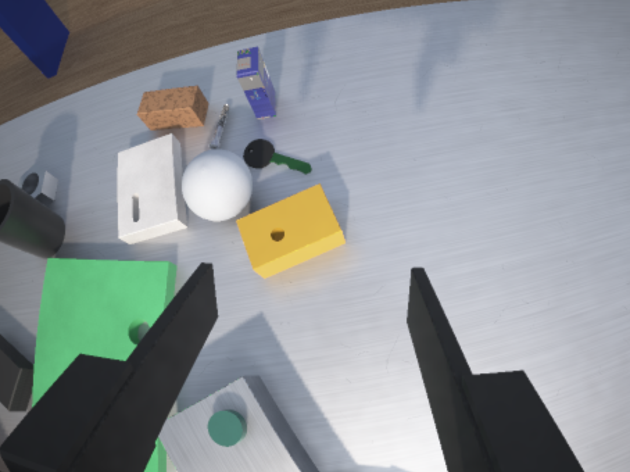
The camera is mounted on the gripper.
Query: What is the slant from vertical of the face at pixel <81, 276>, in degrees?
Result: 90 deg
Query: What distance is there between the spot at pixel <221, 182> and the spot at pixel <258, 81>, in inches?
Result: 3.3 in
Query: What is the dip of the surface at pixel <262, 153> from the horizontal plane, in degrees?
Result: 1 deg
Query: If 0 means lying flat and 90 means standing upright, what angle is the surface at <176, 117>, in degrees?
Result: 89 deg
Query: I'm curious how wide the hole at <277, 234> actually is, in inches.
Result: 0.4 in
